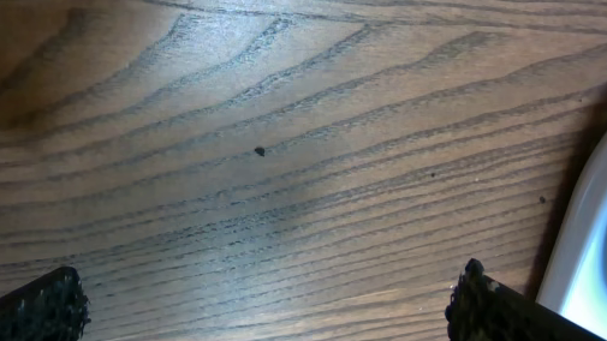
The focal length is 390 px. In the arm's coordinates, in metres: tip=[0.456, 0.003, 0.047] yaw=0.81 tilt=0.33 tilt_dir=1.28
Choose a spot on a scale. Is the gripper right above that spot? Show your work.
Scale: pixel (599, 285)
Where the gripper would land: (229, 200)
Offset right in the picture ≈ 0.183 m
Offset up in the picture ≈ -0.060 m
Picture right, in the arm's axes = (cos(yaw), sin(yaw)) = (cos(0.81), sin(0.81)) = (0.689, 0.724)
Picture up, in the arm's axes = (-sin(yaw), cos(yaw)) = (-0.724, 0.689)
Move = offset right * picture right + offset up * picture up = 0.183 * (0.689, 0.724) + (-0.060) * (-0.724, 0.689) = (0.170, 0.091) m
Target = tip + move = (0.456, 0.003) + (0.170, 0.091) = (0.626, 0.094) m
Length of the move = sqrt(0.170^2 + 0.091^2) = 0.193 m
Lined up (within 0.02 m)? 0.193 >= 0.02, so no
